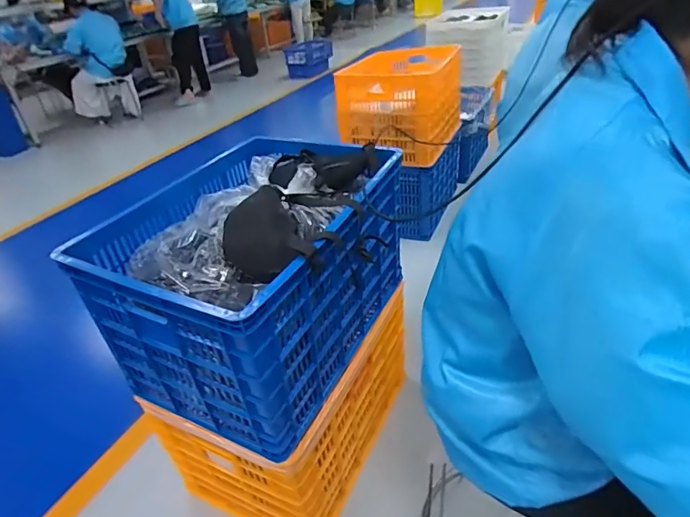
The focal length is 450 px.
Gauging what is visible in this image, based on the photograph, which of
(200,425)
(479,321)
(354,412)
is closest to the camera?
(479,321)

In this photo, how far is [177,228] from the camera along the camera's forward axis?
40.52 inches

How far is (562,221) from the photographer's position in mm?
433

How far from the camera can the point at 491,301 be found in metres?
0.524

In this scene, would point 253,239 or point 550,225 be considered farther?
point 253,239

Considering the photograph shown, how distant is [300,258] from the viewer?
29.79 inches

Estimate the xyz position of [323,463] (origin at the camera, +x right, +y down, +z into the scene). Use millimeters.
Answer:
(-51, 469, 1025)

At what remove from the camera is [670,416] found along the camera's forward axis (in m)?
0.391

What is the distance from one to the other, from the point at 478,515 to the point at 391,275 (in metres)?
0.648

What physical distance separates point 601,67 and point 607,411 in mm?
349

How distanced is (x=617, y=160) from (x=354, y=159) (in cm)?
74.5

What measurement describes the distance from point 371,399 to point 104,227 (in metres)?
0.818

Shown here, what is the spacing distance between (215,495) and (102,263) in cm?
78.2

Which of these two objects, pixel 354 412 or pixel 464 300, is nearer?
pixel 464 300

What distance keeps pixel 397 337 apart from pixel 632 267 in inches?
39.66

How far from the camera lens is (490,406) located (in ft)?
1.942

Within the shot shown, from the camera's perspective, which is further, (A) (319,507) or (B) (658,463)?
(A) (319,507)

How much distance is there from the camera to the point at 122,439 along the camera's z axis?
1.328 m

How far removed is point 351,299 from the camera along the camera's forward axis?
1027mm

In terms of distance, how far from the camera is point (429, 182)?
78.70 inches

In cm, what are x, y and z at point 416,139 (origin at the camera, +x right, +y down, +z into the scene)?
(29.9, -50.1, 187.3)

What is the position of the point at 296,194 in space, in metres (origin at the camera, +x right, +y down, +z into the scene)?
(-0.112, -0.149, 1.029)

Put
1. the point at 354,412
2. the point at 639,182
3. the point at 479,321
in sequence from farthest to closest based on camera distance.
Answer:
1. the point at 354,412
2. the point at 479,321
3. the point at 639,182
